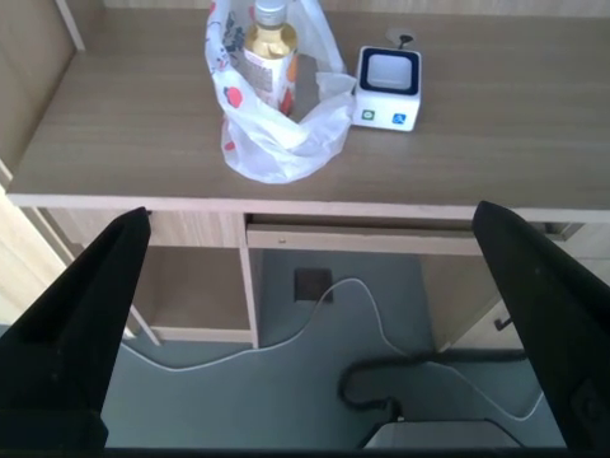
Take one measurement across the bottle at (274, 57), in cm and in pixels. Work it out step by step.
Real size ≈ 6.6 cm
Opposite edges: (245, 57), (296, 57)
Size in pixels = 296 − 245 = 51 px
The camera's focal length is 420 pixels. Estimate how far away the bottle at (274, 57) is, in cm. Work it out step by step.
Distance = focal length × real size ÷ size in pixels = 420 × 6.6 ÷ 51 = 54.4 cm
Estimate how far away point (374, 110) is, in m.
0.606
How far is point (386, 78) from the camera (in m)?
0.609
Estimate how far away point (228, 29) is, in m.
0.543
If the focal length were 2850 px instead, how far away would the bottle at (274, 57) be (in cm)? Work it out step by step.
Distance = focal length × real size ÷ size in pixels = 2850 × 6.6 ÷ 51 = 368.8 cm
